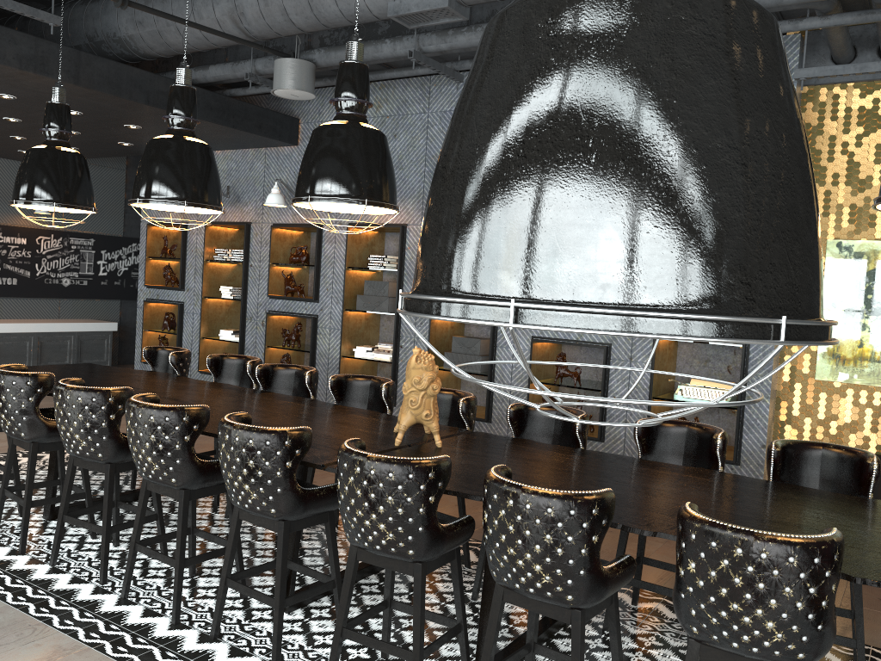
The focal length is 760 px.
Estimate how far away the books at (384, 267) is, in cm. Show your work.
Opposite edges: (367, 267), (397, 267)
True size ≈ 31.4 cm
Size in the image = 397 − 367 = 30 px
Depth = focal length × true size / size in the image = 760 × 31.4 / 30 = 795.5 cm
